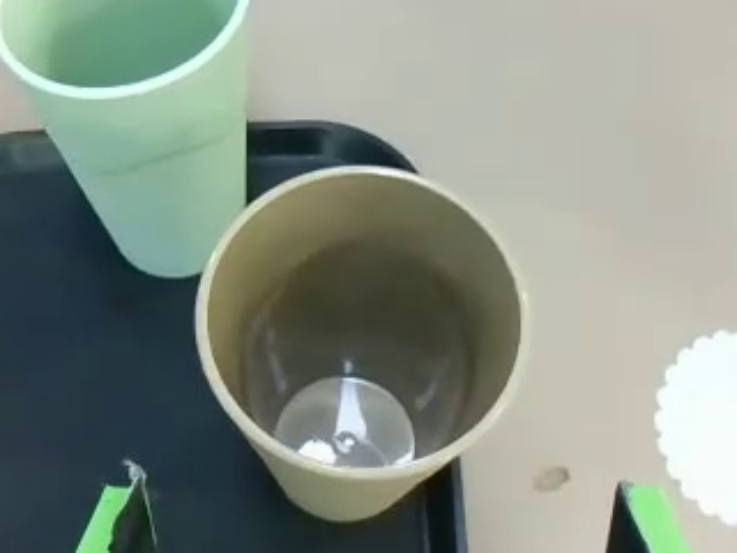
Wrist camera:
- Give the range difference of pixel (542, 468) relative to pixel (21, 35). (in metres) No need to be exact. Leave out the unit.
= 0.10
- Give the range difference of pixel (77, 533) relative to pixel (321, 243). (in metres) No need to be exact. Leave out the unit.
= 0.08
- Give the range difference of the brown cup at (360, 342) relative to pixel (321, 284). (in metres) No need to be exact. Leave out the unit.
= 0.05
- Estimate the camera's range to pixel (443, 494). (in metres) No need to be exact. Leave out the unit.
= 0.34
- I'd like the distance from the camera to pixel (542, 309). (in metres) No need to be exact. Leave out the unit.
= 0.39
